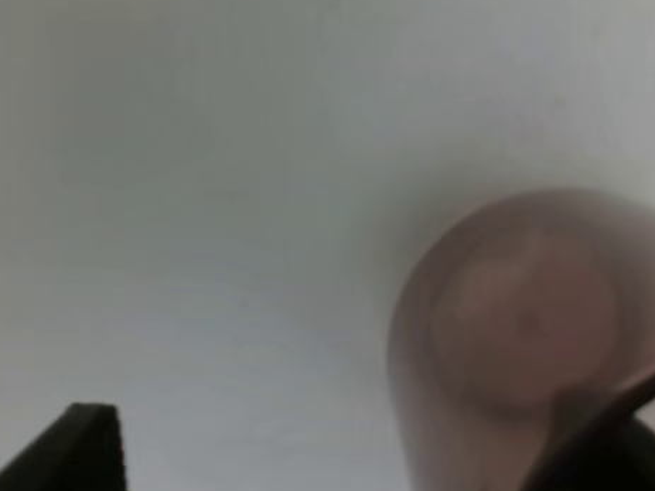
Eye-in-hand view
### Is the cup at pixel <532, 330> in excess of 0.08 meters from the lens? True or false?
True.

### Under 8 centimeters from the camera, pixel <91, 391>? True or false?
False.

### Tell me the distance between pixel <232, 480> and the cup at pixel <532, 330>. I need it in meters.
0.070

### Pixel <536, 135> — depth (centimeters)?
16.6

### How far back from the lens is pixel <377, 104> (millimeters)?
163

